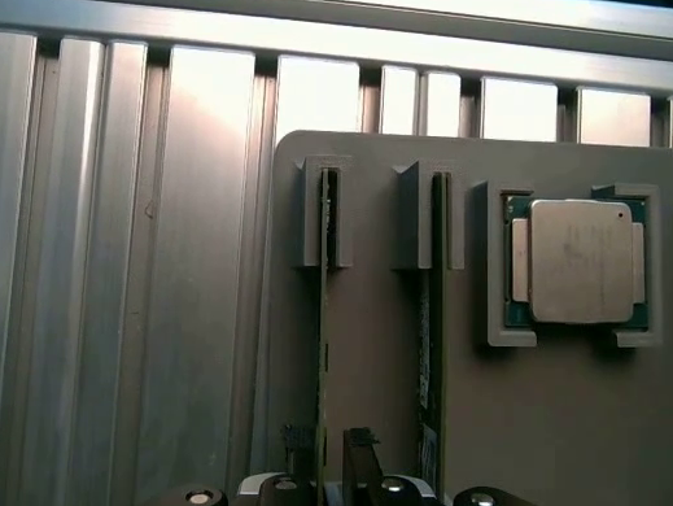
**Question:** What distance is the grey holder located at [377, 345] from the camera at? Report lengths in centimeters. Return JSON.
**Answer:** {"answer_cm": 18.4}

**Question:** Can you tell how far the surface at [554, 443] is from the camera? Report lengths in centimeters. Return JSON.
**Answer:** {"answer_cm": 19.2}

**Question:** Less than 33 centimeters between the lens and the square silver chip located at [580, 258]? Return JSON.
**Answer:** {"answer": true}

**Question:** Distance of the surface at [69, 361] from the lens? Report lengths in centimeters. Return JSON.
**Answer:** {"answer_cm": 17.7}

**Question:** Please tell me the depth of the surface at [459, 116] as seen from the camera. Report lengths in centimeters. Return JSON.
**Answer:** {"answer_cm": 20.3}

